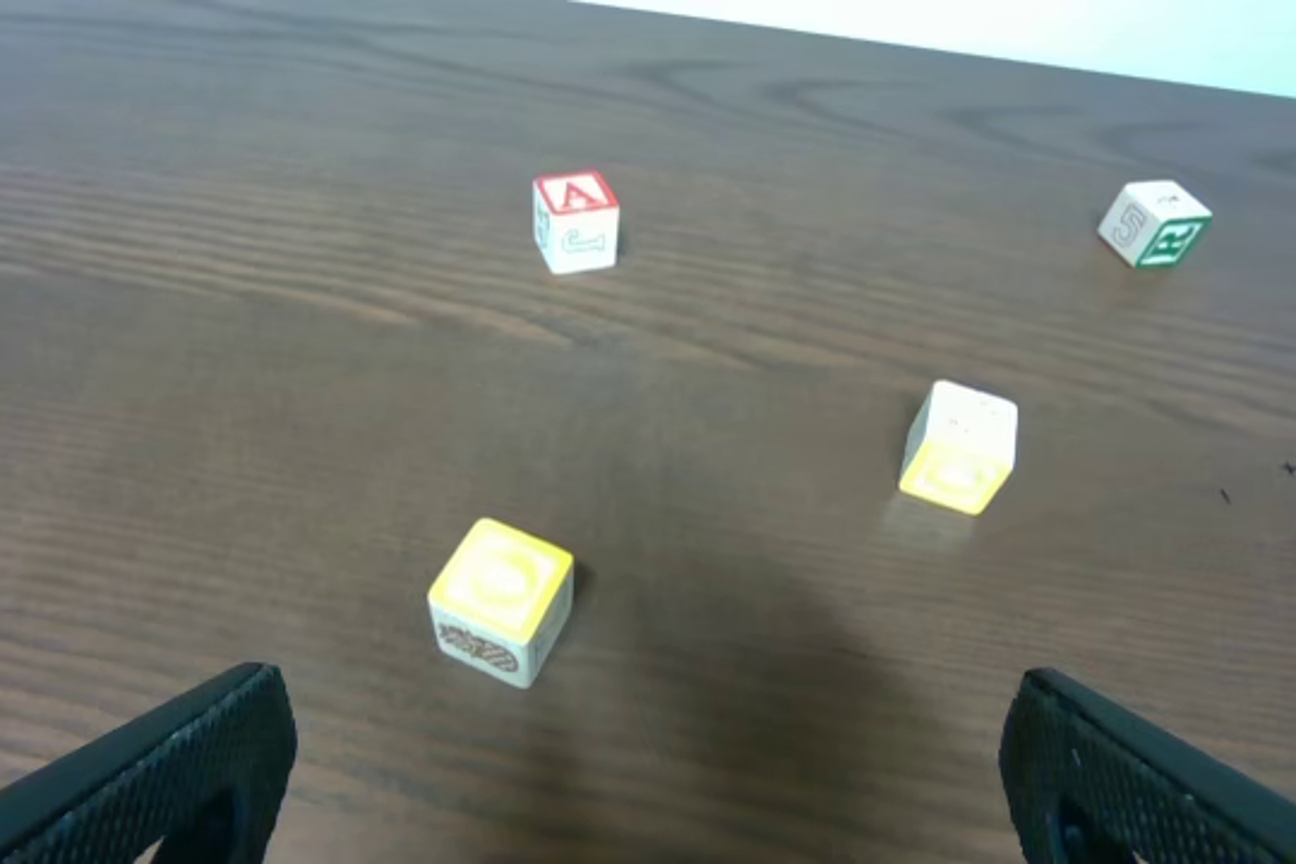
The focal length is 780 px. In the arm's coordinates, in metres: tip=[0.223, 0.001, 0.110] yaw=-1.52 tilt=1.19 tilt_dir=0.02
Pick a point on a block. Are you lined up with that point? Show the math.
Block: pixel (500, 596)
Where the gripper would land, going straight down: below the picture
Error right in the picture: about -0.029 m
Error up in the picture: about 0.067 m
Picture right, in the arm's axes = (cos(yaw), sin(yaw)) = (cos(-1.52), sin(-1.52)) = (0.051, -0.999)
Picture up, in the arm's axes = (-sin(yaw), cos(yaw)) = (0.999, 0.051)
Move = error right * picture right + error up * picture up = -0.029 * (0.051, -0.999) + 0.067 * (0.999, 0.051) = (0.065, 0.032) m
Target = tip + move = (0.223, 0.001) + (0.065, 0.032) = (0.288, 0.033) m
Distance to move = sqrt(0.065^2 + 0.032^2) = 0.072 m
Lined up (within 0.02 m)? 0.072 >= 0.02, so no
